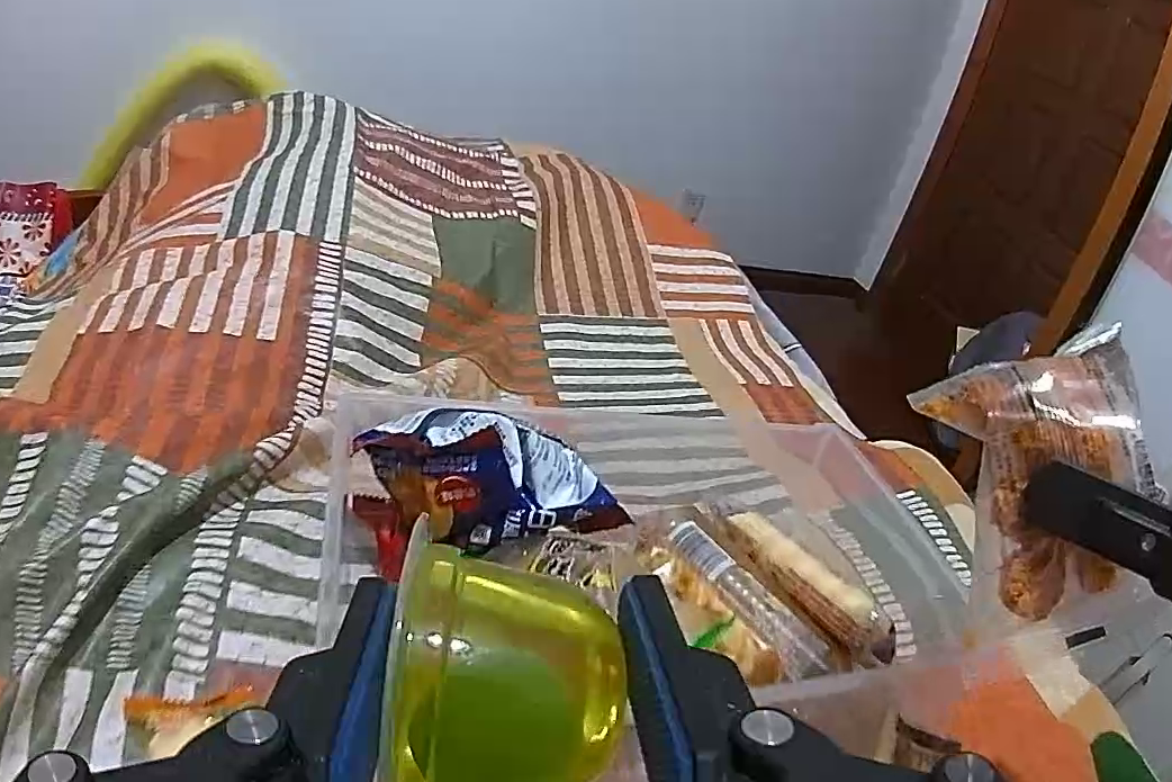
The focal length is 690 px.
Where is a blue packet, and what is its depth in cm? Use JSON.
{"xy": [488, 482], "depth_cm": 24.4}
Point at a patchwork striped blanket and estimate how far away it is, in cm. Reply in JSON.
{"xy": [151, 392], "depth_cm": 38.1}
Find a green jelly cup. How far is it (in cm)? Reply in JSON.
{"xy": [499, 695], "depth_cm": 9.9}
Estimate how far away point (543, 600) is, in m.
0.113
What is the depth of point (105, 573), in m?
0.236
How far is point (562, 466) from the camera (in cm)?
26.2
